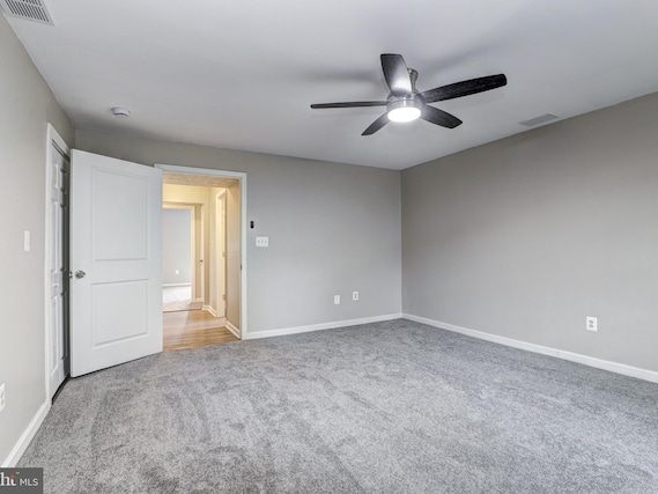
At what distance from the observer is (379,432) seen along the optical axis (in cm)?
212

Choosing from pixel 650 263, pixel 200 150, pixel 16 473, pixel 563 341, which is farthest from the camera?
pixel 200 150

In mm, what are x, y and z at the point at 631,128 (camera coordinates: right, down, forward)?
(2573, -1002, 2947)

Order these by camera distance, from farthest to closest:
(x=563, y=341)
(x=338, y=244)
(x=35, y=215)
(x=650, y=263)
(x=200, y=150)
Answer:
(x=338, y=244)
(x=200, y=150)
(x=563, y=341)
(x=650, y=263)
(x=35, y=215)

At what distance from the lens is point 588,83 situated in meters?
2.64

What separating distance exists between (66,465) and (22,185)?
60.7 inches

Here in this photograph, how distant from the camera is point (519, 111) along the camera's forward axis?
316 centimetres

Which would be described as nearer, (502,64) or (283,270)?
(502,64)

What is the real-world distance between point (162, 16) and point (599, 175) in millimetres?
3637

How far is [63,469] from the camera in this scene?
180 centimetres

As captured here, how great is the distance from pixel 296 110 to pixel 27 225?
2.10 meters

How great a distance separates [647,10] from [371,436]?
276 cm

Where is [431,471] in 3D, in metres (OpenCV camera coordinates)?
(0.52, 1.13, 1.75)

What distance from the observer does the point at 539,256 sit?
12.0 ft

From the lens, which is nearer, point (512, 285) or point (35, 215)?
point (35, 215)

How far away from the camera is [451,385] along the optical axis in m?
2.82

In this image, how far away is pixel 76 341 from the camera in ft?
10.1

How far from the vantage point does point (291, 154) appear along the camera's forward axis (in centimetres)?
453

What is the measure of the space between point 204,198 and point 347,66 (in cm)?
502

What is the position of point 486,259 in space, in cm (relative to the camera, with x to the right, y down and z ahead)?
(189, 15, 419)

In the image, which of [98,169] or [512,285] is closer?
[98,169]

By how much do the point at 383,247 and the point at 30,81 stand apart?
4279mm

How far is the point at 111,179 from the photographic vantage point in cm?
334
